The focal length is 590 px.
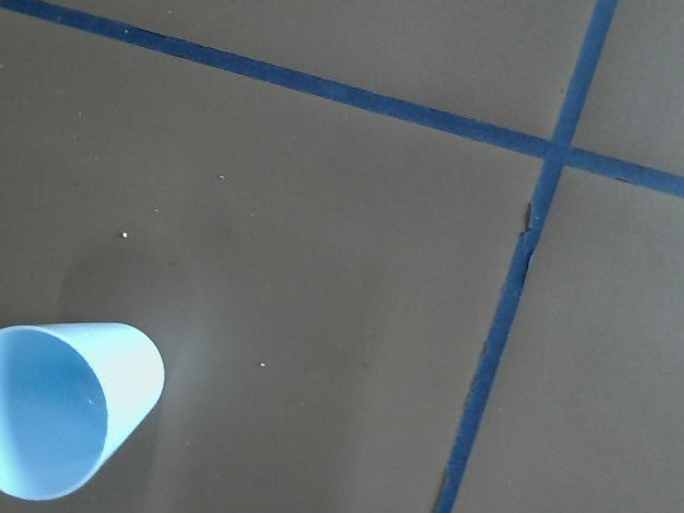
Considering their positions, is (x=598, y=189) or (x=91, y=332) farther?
(x=598, y=189)

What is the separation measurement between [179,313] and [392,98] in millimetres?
166

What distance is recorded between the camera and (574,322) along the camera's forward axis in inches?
12.00

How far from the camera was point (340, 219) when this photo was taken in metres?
0.316

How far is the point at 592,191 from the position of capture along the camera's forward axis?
11.91 inches

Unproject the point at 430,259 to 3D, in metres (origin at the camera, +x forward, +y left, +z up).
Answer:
(0.312, -0.047, -0.001)

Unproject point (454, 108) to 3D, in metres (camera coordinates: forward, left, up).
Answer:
(0.309, -0.059, 0.078)

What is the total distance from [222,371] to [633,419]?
0.219m

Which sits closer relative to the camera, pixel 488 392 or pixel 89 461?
pixel 89 461

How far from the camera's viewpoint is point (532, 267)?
1.006 ft

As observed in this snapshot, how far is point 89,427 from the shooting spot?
0.313m

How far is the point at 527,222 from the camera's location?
30.6 cm

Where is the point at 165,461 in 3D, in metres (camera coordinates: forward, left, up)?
(0.330, 0.100, -0.117)

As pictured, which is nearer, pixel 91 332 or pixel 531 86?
pixel 91 332

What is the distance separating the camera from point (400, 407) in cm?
31.5

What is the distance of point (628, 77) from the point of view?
30.0 cm

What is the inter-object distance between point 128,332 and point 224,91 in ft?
0.462

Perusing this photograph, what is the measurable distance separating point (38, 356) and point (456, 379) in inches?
8.60

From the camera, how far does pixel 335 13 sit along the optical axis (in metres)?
0.314

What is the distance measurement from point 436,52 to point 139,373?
22.4cm

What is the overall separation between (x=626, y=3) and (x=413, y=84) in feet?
0.370
